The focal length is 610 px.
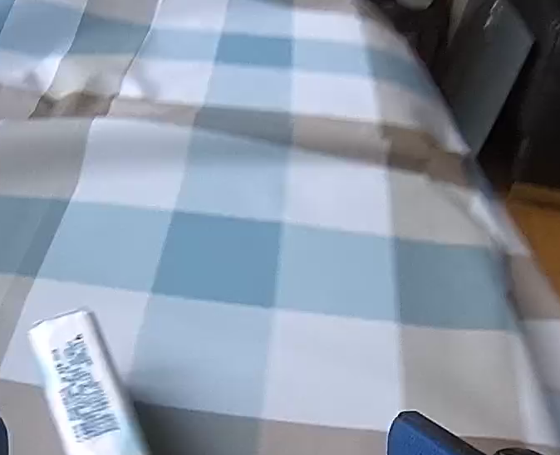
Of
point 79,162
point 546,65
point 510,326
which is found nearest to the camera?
point 510,326

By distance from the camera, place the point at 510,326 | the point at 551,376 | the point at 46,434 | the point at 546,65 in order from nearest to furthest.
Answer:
the point at 46,434 < the point at 510,326 < the point at 551,376 < the point at 546,65

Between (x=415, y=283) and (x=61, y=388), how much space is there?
0.187 meters

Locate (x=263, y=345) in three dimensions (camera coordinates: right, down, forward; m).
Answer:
(-0.007, 0.054, 0.279)

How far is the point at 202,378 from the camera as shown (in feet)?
0.864

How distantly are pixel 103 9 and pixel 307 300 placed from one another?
343 millimetres

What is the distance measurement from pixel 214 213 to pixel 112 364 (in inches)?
5.55

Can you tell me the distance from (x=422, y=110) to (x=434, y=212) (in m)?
0.121

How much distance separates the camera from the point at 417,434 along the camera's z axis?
111 millimetres

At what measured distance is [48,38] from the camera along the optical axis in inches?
18.50

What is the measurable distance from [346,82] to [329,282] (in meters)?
0.200

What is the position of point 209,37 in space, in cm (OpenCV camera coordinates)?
(-5.5, -15.8, 49.6)

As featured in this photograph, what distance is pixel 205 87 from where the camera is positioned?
0.435m

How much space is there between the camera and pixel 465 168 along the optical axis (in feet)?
1.327

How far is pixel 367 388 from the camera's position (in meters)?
0.266

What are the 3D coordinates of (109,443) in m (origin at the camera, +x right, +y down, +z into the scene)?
(-0.054, 0.070, 0.187)

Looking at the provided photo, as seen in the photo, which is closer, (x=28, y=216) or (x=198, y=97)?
(x=28, y=216)

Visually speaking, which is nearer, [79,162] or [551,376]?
[79,162]

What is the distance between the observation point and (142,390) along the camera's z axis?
256mm

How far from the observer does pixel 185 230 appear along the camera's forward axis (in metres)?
0.329

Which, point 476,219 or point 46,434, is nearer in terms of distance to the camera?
point 46,434

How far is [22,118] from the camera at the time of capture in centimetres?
39.4

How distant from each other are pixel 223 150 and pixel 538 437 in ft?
0.780
